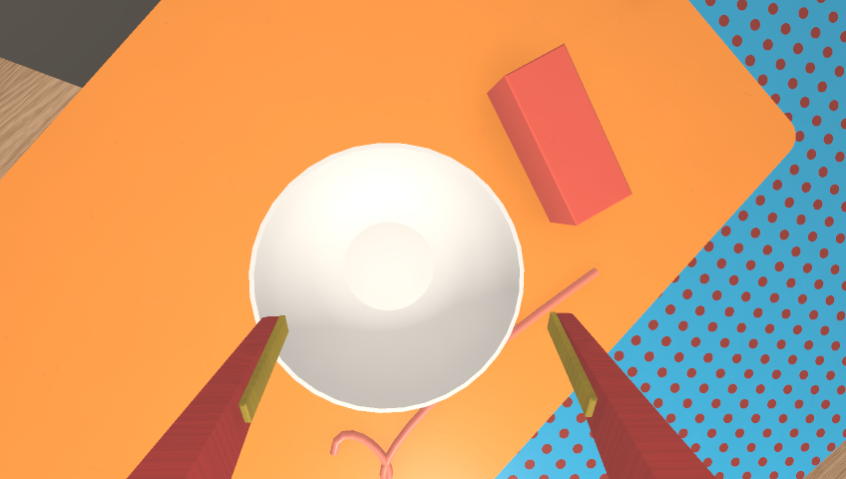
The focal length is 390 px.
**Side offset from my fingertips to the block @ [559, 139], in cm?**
That's 10.0 cm to the right.

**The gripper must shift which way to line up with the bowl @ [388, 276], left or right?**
Left!

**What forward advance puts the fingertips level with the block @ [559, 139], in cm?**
Roughly 16.2 cm ahead of the tips.

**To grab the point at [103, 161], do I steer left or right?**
Left, no doubt.

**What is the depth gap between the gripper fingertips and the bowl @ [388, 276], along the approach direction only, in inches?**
That'd be 5.9 in.

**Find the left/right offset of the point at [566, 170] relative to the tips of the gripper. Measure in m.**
0.106 m to the right or so.

